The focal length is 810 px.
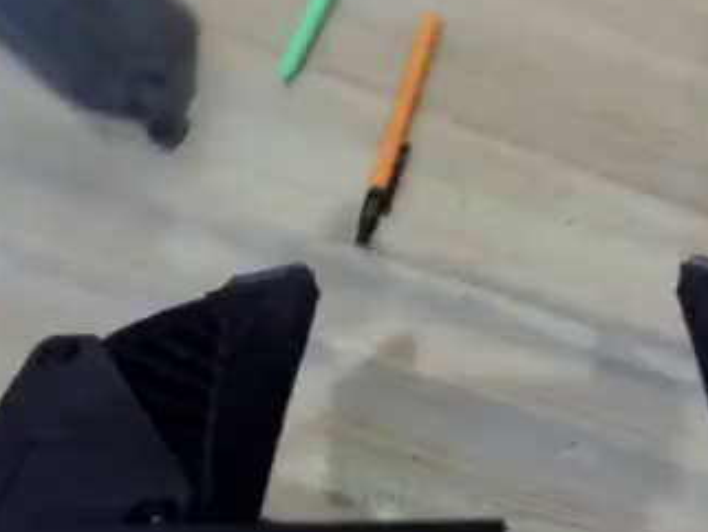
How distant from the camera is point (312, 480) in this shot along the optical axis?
45.3 cm

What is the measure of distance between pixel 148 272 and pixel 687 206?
0.313 metres

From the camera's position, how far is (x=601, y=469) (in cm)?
45.1

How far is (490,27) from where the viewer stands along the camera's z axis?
0.478m

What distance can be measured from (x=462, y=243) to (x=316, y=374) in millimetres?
109

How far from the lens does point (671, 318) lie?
0.458m

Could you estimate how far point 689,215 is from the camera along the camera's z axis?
464 millimetres

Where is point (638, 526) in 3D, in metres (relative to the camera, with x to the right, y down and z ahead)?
(0.162, 0.149, 0.448)

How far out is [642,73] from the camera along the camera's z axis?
18.64 inches

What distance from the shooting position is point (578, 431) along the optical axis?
453 mm

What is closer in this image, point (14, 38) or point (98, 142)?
point (14, 38)

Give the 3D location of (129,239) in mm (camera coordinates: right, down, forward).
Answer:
(-120, -15, 467)

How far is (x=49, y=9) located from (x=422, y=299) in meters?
0.234

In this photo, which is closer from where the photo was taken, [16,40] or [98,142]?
[16,40]

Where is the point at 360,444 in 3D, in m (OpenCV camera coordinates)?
(0.005, 0.098, 0.455)

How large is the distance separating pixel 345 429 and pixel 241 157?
16.3 centimetres

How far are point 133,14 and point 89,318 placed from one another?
162 millimetres

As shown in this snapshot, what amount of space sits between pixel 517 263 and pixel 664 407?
121 millimetres

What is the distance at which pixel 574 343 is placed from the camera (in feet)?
1.502

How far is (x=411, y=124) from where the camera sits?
18.57 inches
